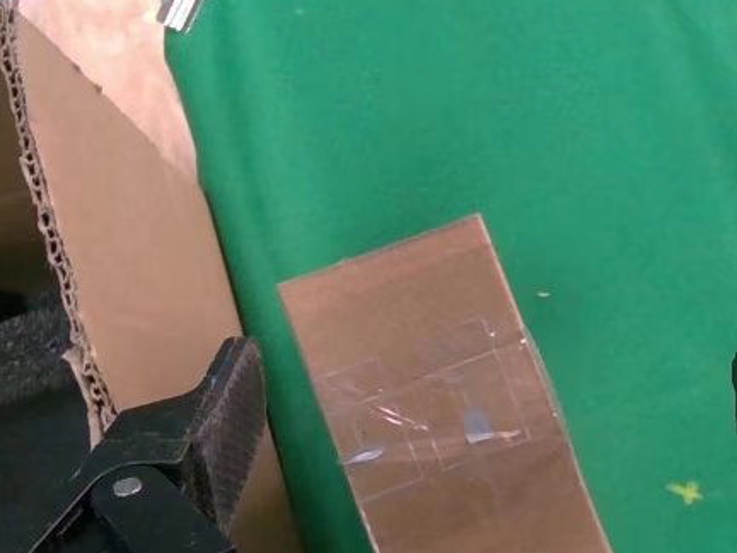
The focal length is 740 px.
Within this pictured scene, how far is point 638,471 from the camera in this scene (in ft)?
1.378

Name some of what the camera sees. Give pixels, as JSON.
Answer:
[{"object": "cardboard box", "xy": [452, 430]}]

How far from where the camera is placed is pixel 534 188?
44.3cm

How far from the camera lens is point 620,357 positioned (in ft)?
1.405

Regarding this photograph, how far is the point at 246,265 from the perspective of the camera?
44.9 centimetres

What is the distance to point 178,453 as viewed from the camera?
118 mm

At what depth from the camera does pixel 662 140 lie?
43.9 centimetres

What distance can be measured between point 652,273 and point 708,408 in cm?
8.8

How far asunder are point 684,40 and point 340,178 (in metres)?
0.227

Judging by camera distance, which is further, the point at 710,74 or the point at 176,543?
the point at 710,74

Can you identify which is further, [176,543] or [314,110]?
[314,110]

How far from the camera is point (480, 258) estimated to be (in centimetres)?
17.6

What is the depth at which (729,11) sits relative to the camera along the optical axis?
44.3 cm

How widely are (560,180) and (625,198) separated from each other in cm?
4.1

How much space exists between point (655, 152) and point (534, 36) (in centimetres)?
10.2

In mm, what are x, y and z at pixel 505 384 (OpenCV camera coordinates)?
(32, 25, 171)

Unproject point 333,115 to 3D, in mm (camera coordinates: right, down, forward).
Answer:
(-20, -96, 458)
